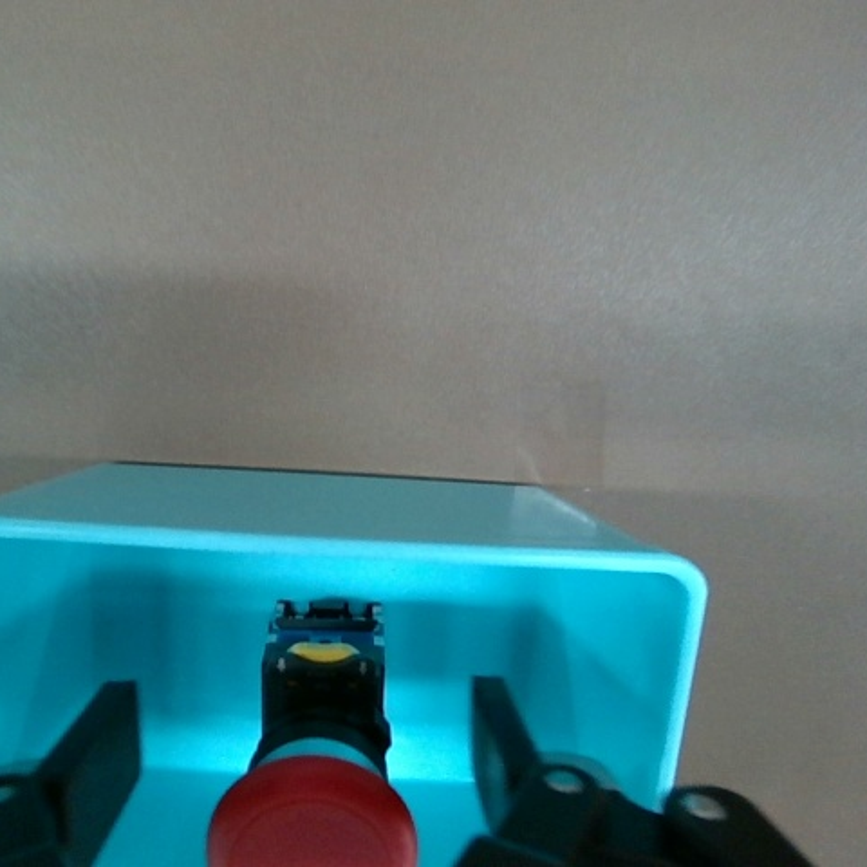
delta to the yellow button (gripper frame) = 0.2 cm to the right, 1.7 cm up and 0.8 cm back
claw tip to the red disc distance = 4.8 cm
